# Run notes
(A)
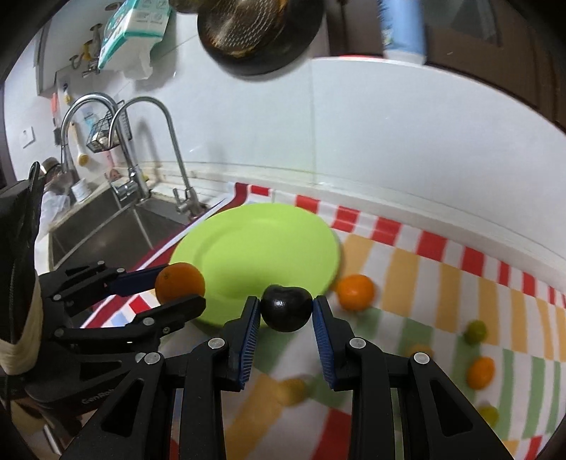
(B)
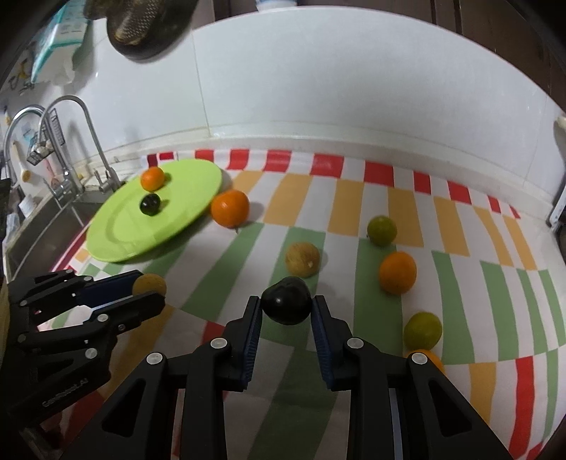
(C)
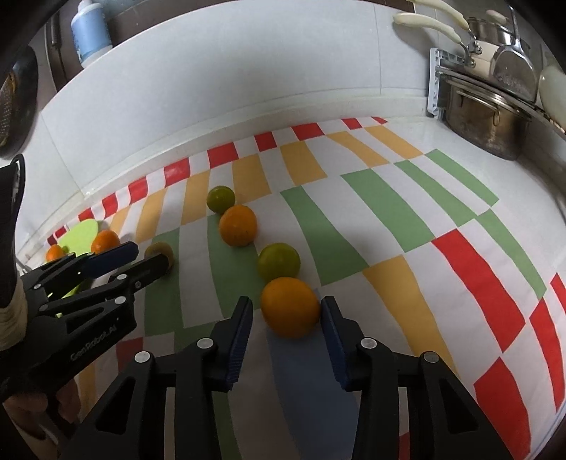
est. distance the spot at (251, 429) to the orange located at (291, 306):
3 inches.
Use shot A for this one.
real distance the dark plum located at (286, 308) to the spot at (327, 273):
5 inches.
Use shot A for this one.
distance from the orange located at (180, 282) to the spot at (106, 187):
38 inches.
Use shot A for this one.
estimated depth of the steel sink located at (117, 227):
17 inches.
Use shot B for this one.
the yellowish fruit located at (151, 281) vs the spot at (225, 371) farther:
The yellowish fruit located at (151, 281).
